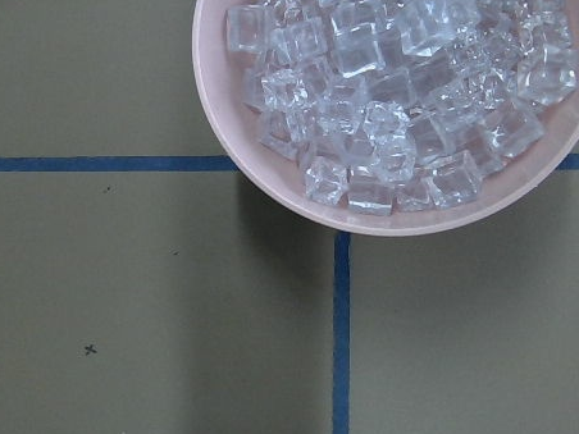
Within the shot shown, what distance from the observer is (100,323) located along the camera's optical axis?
40.1 cm

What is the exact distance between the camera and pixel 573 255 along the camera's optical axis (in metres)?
0.361

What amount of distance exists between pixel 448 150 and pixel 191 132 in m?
0.174

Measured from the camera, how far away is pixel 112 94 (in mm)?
408

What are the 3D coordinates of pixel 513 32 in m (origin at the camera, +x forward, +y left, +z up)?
(0.311, -0.119, 0.098)

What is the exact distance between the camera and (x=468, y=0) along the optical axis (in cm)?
31.2

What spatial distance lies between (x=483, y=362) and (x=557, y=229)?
94 millimetres

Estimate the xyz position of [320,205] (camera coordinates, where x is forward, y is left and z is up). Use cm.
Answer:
(31.9, -1.7, 0.6)

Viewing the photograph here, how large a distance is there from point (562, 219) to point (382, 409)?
161 millimetres

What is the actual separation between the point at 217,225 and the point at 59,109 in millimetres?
140

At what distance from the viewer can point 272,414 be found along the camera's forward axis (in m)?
0.382

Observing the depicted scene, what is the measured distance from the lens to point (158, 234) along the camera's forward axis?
1.307ft

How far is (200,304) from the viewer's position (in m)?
0.392

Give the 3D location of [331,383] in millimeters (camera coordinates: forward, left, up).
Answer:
(377, -26, -105)

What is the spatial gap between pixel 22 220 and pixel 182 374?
154 mm

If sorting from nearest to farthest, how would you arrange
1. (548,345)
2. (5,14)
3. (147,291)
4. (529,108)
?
1. (529,108)
2. (548,345)
3. (147,291)
4. (5,14)

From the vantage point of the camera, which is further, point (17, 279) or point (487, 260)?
point (17, 279)

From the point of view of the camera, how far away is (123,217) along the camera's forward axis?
0.402 meters

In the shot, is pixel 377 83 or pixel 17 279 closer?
pixel 377 83

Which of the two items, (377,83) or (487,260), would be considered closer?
(377,83)

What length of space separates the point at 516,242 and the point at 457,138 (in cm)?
9.1

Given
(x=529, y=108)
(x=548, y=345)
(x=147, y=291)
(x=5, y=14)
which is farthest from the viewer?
(x=5, y=14)

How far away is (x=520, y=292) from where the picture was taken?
0.364m
